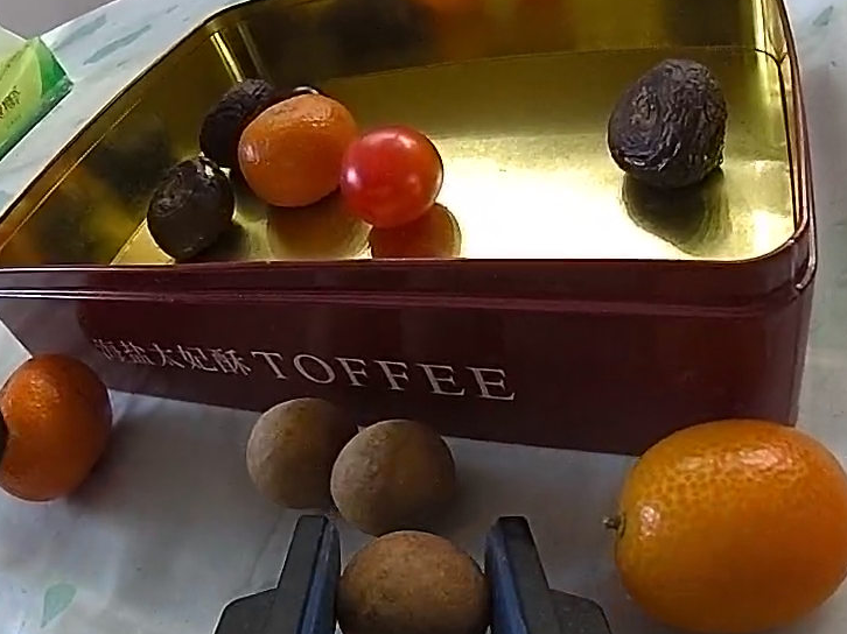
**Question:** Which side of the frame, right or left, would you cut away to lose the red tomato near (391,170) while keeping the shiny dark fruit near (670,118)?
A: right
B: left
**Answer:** B

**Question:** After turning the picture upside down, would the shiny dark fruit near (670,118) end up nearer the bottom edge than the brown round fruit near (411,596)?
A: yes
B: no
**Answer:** A

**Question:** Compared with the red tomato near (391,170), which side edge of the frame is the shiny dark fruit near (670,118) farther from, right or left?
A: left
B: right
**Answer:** A

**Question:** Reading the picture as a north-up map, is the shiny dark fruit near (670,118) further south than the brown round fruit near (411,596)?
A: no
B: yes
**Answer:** A

